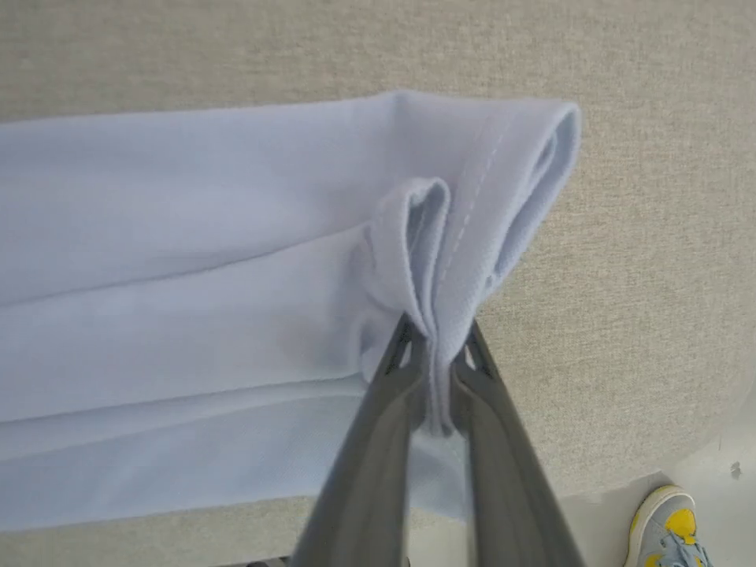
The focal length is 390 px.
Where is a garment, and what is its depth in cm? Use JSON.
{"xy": [153, 275], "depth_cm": 11.9}
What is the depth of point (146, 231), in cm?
11.4
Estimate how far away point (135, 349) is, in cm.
11.8
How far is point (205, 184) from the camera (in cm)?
11.8
